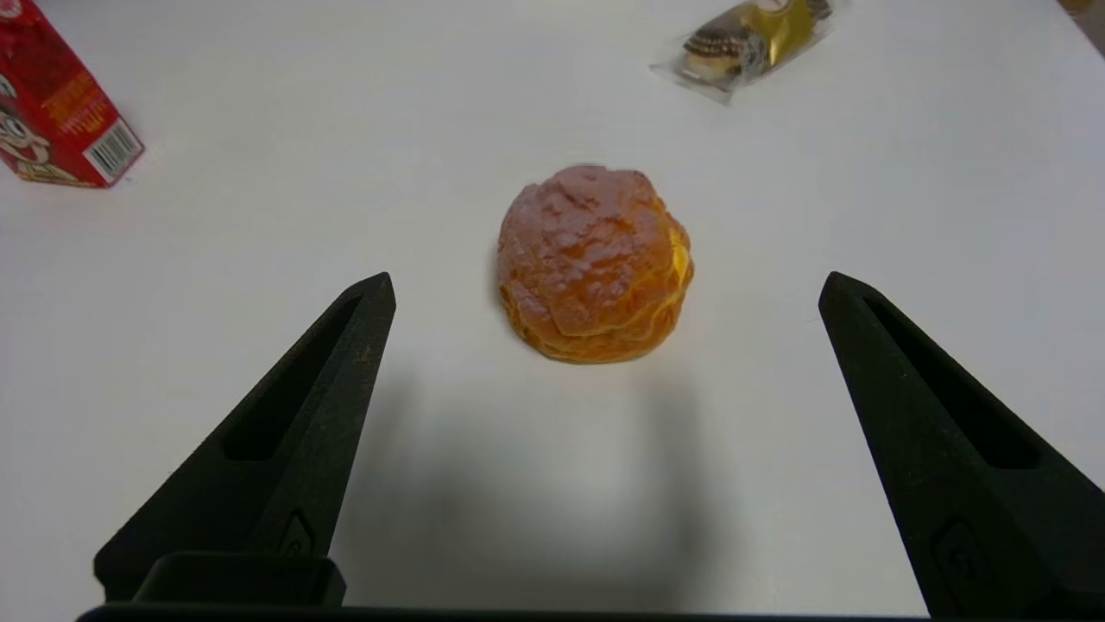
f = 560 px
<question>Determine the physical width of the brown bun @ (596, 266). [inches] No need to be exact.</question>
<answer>Around 3 in across.</answer>
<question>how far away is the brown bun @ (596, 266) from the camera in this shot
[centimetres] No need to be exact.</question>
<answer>The brown bun @ (596, 266) sits about 18 cm away.</answer>
